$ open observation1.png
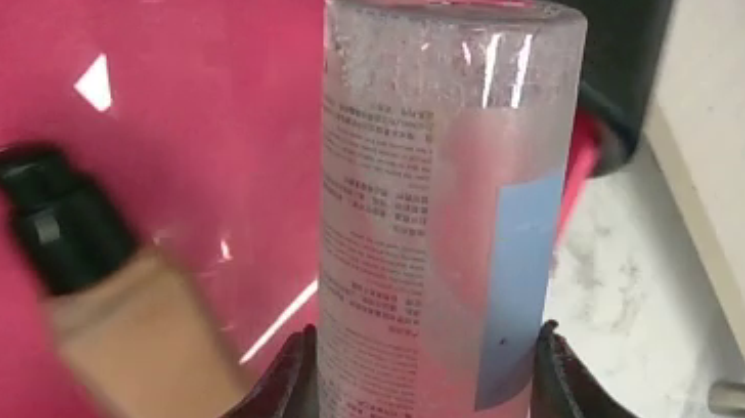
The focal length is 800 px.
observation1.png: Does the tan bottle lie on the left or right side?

left

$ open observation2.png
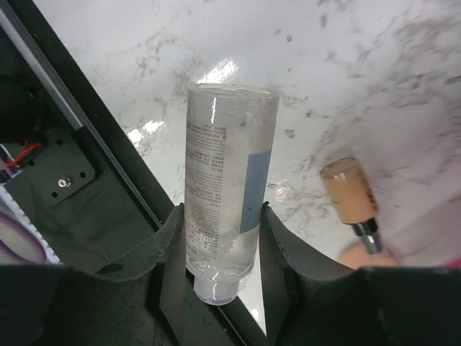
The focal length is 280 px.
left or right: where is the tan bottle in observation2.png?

right

